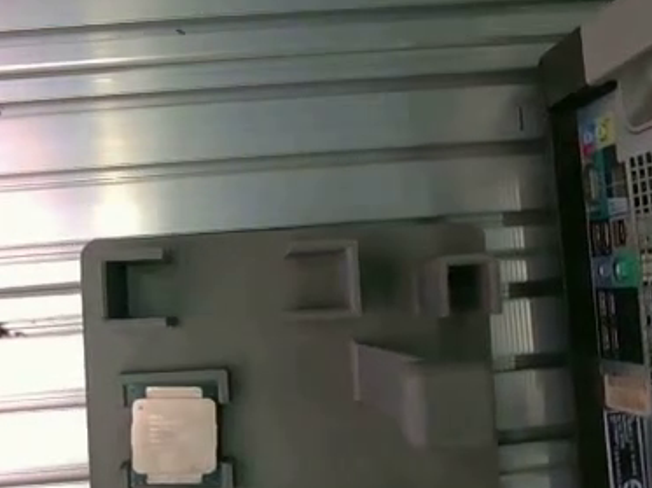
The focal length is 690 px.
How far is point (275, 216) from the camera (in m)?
0.376
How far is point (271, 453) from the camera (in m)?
0.366
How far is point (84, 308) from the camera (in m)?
0.368
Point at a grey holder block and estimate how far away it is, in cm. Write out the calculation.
Pixel: (441, 404)
Endpoints: (414, 444), (428, 365)
Span in pixels = √((428 - 414)² + (444 - 365)²) = 80 px
Real span ≈ 2.7 cm
Depth = focal length · real span / span in pixels = 690 · 2.7 / 80 = 23.3 cm
